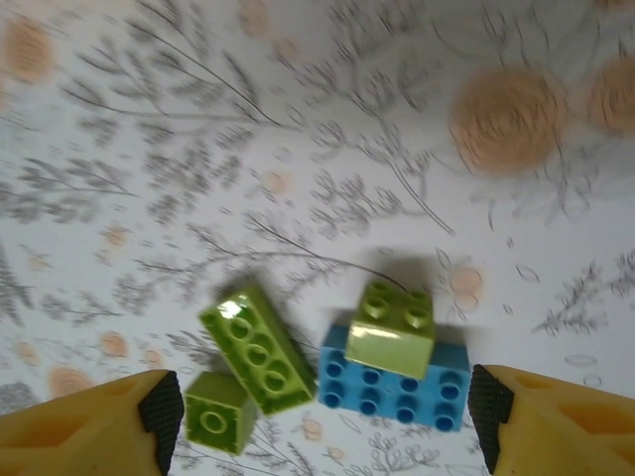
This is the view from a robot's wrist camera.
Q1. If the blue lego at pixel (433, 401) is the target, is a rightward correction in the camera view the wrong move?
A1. No

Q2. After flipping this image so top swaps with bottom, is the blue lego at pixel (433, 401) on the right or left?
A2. Right

